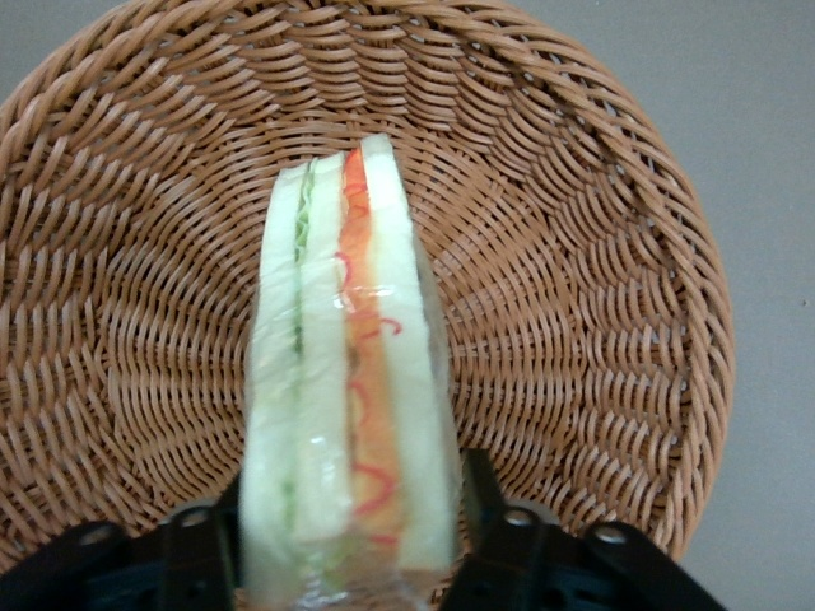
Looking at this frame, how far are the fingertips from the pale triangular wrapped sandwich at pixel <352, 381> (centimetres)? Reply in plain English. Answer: From the end effector fingertips to the pale triangular wrapped sandwich at pixel <352, 381> it is 4.9 cm.
